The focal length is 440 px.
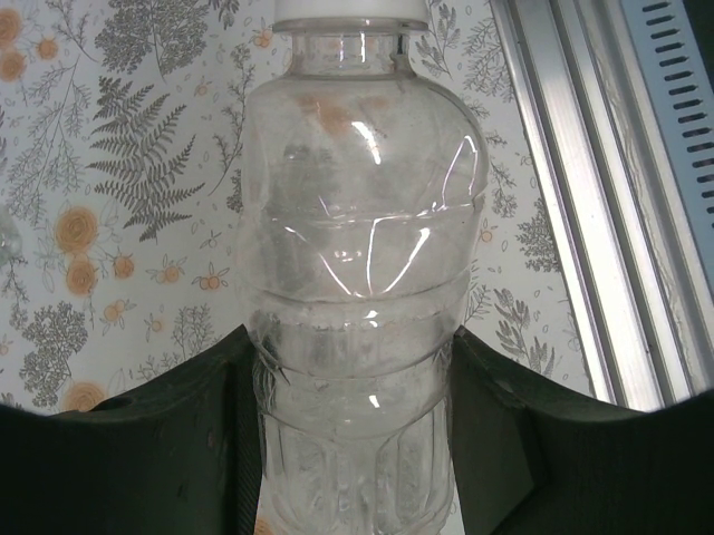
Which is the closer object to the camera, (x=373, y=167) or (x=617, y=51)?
(x=373, y=167)

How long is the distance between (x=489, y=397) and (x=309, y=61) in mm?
74

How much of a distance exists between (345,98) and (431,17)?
0.316 metres

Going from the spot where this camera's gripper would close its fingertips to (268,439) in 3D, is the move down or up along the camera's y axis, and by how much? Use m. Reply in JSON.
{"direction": "down", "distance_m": 0.023}

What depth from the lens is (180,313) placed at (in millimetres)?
344

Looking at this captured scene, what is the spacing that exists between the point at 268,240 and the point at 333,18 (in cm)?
4.4

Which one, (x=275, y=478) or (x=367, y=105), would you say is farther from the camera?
(x=275, y=478)

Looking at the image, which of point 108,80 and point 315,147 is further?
point 108,80

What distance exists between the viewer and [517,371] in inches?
3.66

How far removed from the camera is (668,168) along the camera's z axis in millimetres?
304

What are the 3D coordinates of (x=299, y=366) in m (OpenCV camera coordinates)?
(-0.011, 0.021, 0.092)

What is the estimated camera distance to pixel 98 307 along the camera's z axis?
356 mm

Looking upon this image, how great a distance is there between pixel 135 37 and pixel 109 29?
0.091 ft

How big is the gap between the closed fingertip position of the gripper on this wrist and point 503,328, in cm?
19.1

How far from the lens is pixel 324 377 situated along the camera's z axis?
0.301 ft

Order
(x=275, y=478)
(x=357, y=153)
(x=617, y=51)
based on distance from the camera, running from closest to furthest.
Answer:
(x=357, y=153) < (x=275, y=478) < (x=617, y=51)

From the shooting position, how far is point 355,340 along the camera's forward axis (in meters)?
0.089

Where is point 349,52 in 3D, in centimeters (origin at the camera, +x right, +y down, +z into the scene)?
(-0.1, -4.2, 8.4)

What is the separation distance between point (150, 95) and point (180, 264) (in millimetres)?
152

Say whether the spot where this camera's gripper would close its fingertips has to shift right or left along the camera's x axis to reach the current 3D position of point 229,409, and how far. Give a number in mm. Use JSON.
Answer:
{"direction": "left", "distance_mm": 28}

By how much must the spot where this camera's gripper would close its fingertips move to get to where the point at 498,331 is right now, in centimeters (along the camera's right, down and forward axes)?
(10.1, 2.6, 15.8)

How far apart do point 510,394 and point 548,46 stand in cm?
33.5

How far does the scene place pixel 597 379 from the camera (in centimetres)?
29.5

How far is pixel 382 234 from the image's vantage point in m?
0.086

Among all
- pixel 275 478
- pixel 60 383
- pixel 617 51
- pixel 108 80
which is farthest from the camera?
pixel 108 80

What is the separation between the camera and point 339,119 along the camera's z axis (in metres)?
0.082

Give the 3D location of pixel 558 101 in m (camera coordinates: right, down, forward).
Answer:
(0.152, -0.123, 0.321)
